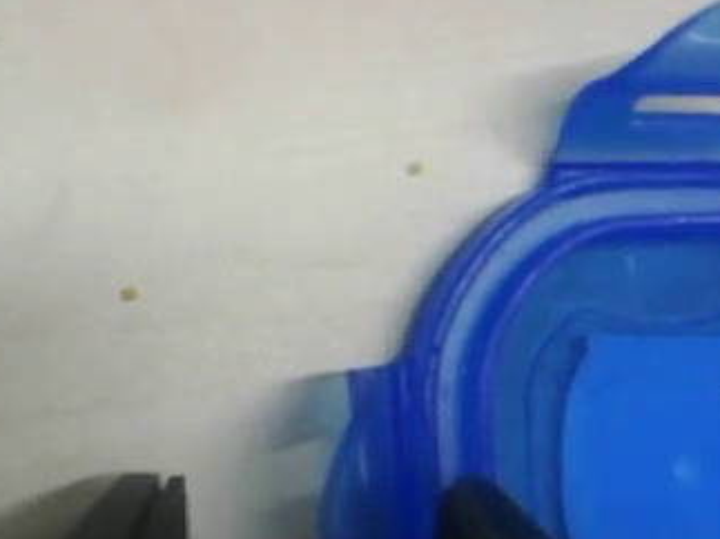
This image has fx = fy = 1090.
What is the distance between the camera and the blue lid at column 680, row 435?
A. 6.6 cm
B. 31.4 cm
C. 3.0 cm
D. 14.4 cm

D

Depth of pixel column 660, row 134 from the viewer?
A. 52.5 cm
B. 34.2 cm
C. 14.5 cm
D. 22.2 cm

C

Say whether pixel column 464, row 7 is located less than 20 cm from the camera that shot this.
A. No
B. Yes

B

